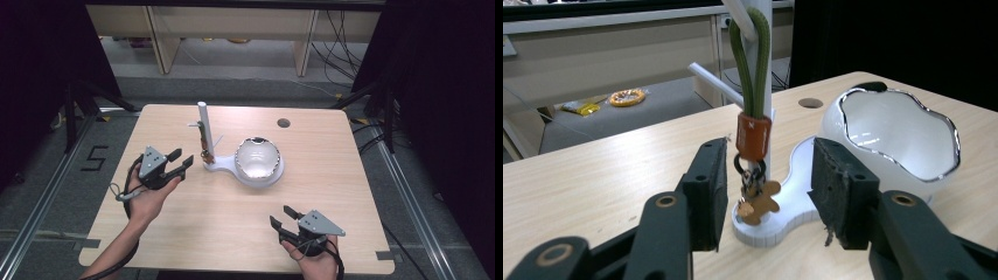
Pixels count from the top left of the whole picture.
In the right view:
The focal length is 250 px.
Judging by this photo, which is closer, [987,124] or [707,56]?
[987,124]

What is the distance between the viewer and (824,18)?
1.310 meters

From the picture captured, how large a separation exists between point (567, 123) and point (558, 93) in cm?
65.3

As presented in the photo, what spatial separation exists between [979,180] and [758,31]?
345mm

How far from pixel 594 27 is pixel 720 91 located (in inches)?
55.83

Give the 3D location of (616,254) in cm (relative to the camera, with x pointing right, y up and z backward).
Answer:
(-3.3, -2.8, -6.2)

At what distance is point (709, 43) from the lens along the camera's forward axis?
163.9 centimetres

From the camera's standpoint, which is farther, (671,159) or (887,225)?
(671,159)

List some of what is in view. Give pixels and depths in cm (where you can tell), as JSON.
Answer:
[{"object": "bowl", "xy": [902, 133], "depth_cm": 29.6}, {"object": "stand", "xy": [767, 95]}, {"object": "keychain", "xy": [754, 124], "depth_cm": 16.0}]

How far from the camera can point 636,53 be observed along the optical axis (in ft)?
4.701

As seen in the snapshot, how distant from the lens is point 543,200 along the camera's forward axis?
0.987 feet

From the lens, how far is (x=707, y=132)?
427 mm

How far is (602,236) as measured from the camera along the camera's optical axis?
0.257m

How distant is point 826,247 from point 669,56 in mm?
1548

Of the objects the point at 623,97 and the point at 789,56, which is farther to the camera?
the point at 623,97

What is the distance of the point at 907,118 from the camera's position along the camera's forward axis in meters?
0.292

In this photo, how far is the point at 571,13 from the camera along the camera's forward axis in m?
0.839

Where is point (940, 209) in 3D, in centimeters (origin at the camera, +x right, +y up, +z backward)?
(20.8, -7.6, -27.6)
